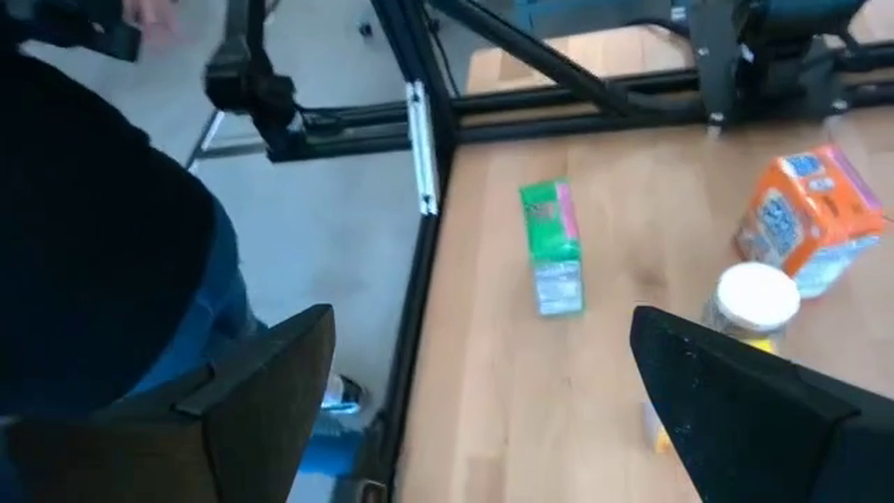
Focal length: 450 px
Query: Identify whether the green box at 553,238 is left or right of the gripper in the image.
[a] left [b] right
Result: b
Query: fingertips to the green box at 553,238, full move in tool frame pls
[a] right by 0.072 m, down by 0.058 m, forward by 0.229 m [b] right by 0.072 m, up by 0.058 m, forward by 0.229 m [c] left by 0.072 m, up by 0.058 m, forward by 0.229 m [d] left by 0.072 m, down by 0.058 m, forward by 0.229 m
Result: a
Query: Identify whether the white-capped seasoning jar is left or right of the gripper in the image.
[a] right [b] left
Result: a
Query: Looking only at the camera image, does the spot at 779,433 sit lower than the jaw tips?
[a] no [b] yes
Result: b
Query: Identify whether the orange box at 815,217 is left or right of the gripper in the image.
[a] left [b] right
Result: b
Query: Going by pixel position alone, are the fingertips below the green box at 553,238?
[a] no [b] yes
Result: b
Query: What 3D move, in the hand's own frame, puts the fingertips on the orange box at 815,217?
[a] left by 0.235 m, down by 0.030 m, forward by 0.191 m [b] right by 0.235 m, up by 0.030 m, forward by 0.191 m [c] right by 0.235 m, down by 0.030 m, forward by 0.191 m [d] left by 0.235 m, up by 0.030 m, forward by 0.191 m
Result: c
